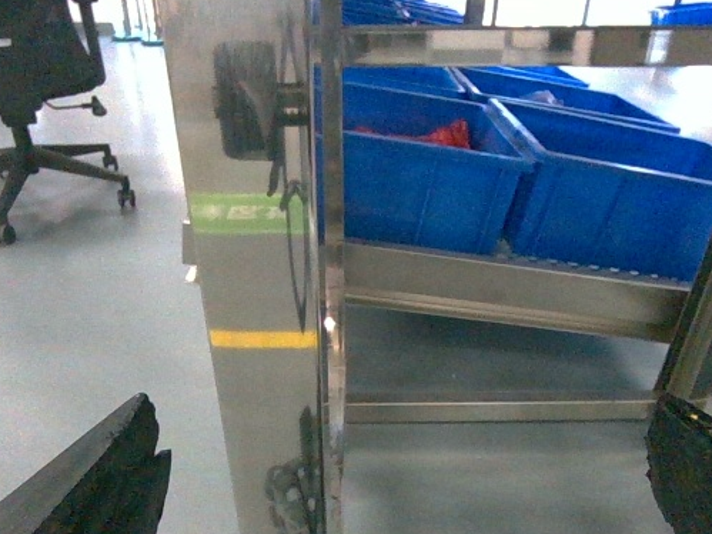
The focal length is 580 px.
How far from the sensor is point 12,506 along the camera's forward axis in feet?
0.23

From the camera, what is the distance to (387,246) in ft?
2.82

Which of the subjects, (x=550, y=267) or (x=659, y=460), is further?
(x=550, y=267)

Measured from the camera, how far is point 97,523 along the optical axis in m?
0.07

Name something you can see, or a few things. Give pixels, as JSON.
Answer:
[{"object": "steel rack post", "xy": [251, 361]}]

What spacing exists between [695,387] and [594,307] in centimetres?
19.1

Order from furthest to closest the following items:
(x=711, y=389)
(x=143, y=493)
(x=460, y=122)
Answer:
(x=460, y=122) → (x=711, y=389) → (x=143, y=493)

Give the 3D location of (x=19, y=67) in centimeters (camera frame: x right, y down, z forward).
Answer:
(-86.4, -51.2, 148.8)

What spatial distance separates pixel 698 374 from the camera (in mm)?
861

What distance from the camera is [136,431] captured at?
0.286ft

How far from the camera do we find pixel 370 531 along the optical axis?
2.630ft

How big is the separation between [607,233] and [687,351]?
0.22 metres

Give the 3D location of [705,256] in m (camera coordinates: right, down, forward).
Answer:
(0.509, -0.016, 0.836)

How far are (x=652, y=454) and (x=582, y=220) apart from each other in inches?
34.27

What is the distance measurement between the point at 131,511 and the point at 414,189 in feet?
2.64

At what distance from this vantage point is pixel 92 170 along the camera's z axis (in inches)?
71.34

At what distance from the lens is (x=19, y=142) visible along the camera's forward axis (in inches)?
69.78
